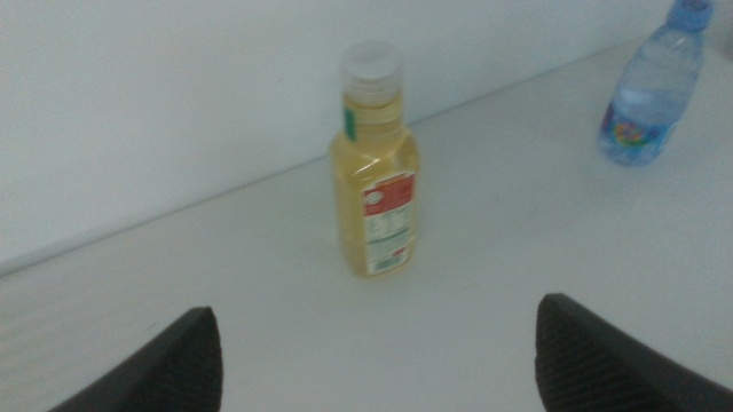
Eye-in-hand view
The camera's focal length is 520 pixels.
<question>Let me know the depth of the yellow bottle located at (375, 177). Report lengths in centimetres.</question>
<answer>36.5</answer>
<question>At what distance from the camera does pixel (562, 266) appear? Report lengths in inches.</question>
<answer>18.1</answer>
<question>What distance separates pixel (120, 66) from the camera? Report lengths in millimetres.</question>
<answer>407</answer>
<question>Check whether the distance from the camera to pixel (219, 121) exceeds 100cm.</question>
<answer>No</answer>
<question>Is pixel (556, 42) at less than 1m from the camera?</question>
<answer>Yes</answer>
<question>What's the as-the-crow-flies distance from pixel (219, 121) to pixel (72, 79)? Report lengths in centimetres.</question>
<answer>12.7</answer>
